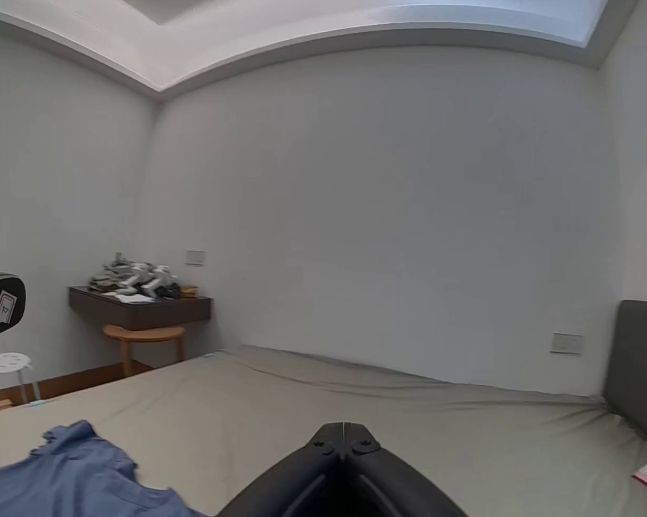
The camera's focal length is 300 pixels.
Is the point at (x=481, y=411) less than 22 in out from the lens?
Nope.
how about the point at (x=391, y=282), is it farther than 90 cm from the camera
Yep.
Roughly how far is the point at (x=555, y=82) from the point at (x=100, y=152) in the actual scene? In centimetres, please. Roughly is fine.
302 cm.
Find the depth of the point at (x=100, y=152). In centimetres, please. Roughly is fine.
183 cm.
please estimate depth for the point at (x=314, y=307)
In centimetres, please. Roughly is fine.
156 cm.
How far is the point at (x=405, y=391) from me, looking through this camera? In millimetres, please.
1130 mm.
